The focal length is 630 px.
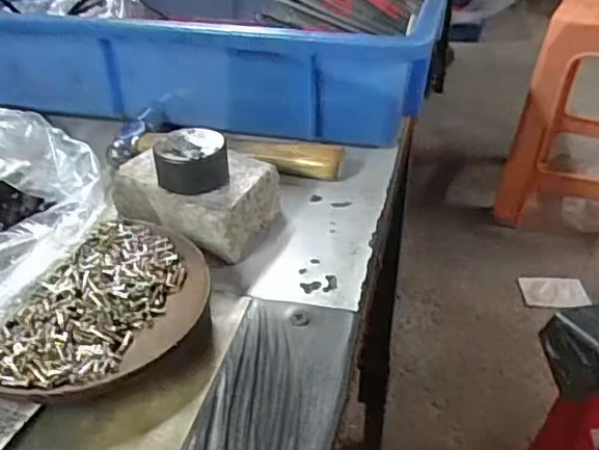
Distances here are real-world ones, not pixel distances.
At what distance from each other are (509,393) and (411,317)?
0.239 m

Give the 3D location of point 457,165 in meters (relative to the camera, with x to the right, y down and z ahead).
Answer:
(0.498, -0.188, 2.052)

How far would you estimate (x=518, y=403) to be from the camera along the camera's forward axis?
109.3 cm

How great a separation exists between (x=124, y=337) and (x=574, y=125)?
1.672m

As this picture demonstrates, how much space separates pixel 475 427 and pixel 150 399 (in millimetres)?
922

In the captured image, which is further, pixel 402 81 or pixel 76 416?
pixel 402 81

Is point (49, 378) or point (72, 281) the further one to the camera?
point (72, 281)

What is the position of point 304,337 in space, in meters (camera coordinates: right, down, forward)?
(0.002, 0.046, 0.259)

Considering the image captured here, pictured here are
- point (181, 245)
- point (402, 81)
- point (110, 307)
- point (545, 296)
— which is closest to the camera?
point (110, 307)

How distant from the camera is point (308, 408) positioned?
229 mm

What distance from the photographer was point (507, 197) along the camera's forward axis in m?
1.553

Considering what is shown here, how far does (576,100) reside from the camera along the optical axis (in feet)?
6.971

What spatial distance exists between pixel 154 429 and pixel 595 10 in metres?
1.452

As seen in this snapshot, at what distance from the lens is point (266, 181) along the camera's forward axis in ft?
1.116

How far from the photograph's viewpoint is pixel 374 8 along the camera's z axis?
0.480 meters

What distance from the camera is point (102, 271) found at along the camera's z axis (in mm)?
276

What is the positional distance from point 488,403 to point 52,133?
96.2 centimetres

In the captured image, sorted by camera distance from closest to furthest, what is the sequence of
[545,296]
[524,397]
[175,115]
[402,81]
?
[402,81], [175,115], [524,397], [545,296]

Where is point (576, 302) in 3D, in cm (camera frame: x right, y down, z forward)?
(56.9, 16.1, 135.1)

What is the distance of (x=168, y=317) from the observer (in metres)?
0.271

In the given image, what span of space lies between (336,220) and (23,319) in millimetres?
175

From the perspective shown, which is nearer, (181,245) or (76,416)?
(76,416)

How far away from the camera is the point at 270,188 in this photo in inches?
13.69
